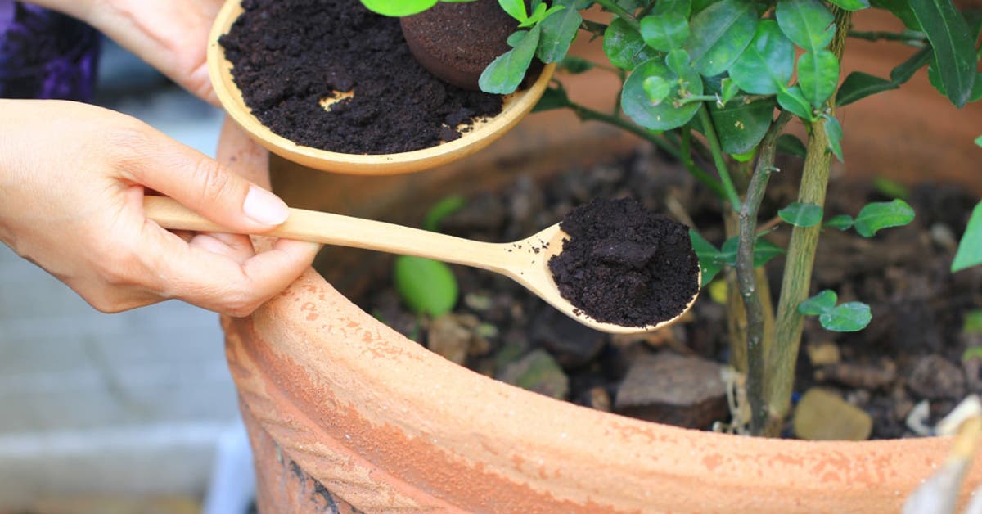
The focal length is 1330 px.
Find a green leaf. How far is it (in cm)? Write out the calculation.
Pixel: (664, 108)
Endpoints: (620, 96), (701, 93)
Size in the image = √((701 − 620)² + (96 − 93)²) = 81 px
Actual size ≈ 2.5 cm
Distance = focal length × actual size / size in the image = 1330 × 2.5 / 81 = 41.0 cm
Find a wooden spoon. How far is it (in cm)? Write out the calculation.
Pixel: (418, 244)
Endpoints: (143, 200), (693, 299)
Size in the image = √((693 − 143)² + (299 − 200)²) = 559 px
Actual size ≈ 19.5 cm
Distance = focal length × actual size / size in the image = 1330 × 19.5 / 559 = 46.4 cm
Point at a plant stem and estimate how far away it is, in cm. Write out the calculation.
Pixel: (799, 263)
Endpoints: (769, 434), (843, 9)
Size in the image = √((843 − 769)² + (434 − 9)²) = 431 px
Actual size ≈ 15.1 cm
Distance = focal length × actual size / size in the image = 1330 × 15.1 / 431 = 46.6 cm
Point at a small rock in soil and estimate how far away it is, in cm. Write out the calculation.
Pixel: (673, 391)
Endpoints: (618, 390), (726, 394)
Size in the image = √((726 − 618)² + (394 − 390)²) = 108 px
Actual size ≈ 4.4 cm
Distance = focal length × actual size / size in the image = 1330 × 4.4 / 108 = 54.2 cm
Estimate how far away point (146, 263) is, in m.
0.444
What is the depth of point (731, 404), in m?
0.530
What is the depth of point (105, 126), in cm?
44.6
